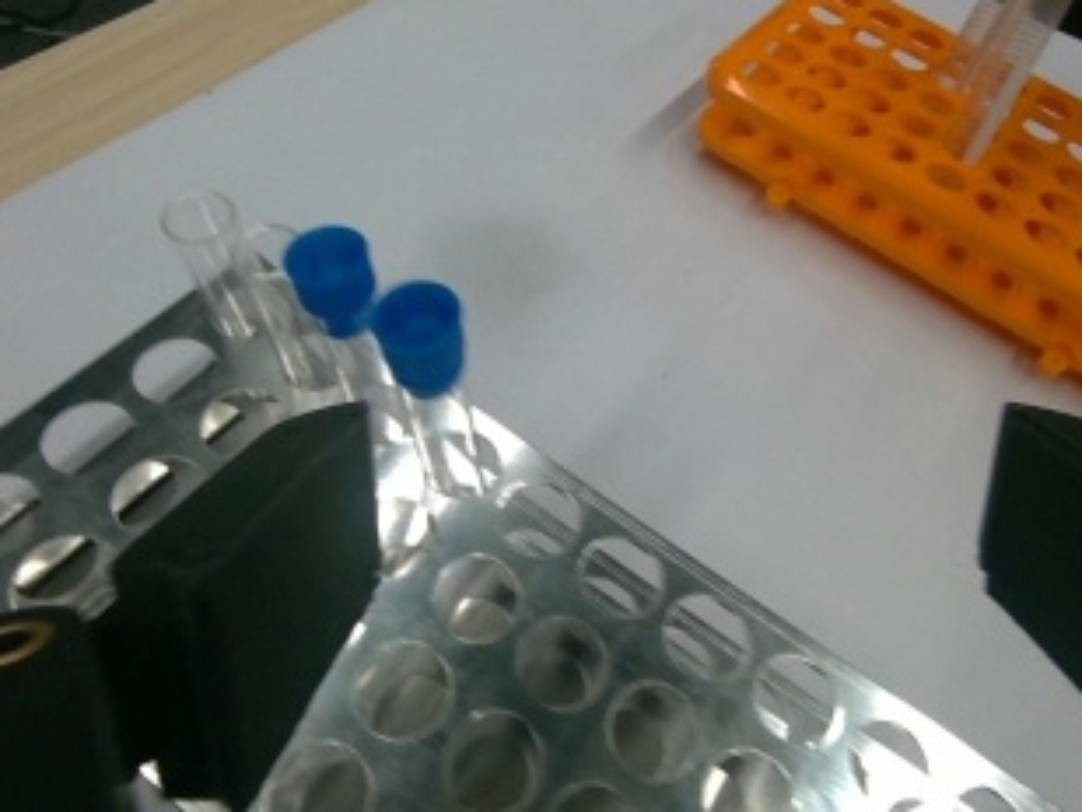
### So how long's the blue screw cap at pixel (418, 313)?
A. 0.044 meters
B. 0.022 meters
B. 0.022 meters

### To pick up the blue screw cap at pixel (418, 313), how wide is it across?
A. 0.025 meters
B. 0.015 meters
B. 0.015 meters

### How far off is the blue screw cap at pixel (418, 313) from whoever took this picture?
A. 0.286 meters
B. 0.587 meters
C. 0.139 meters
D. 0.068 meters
C. 0.139 meters

